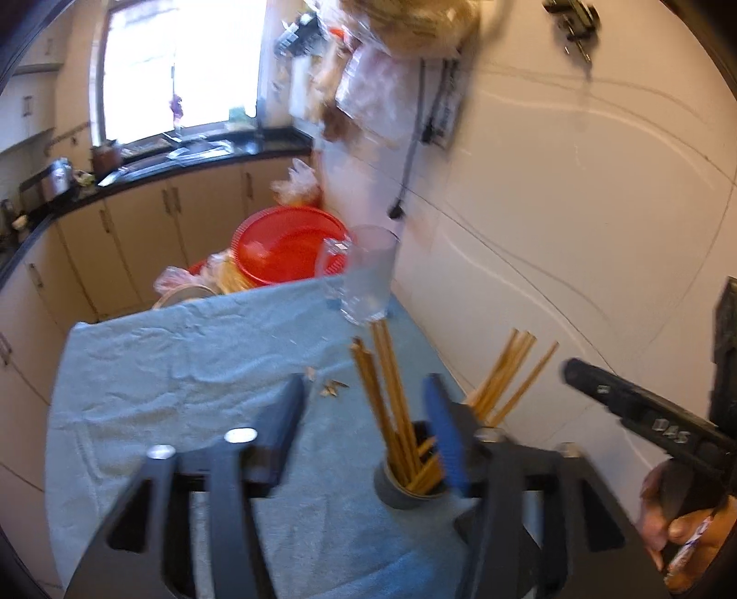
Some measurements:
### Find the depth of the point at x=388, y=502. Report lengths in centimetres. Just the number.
26.6

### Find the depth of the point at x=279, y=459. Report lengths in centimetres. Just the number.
7.5

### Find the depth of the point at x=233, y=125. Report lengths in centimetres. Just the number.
136.2

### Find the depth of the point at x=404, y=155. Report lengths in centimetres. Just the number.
58.9

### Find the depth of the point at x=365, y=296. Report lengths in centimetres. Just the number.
45.9

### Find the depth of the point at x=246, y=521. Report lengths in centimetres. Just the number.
4.8

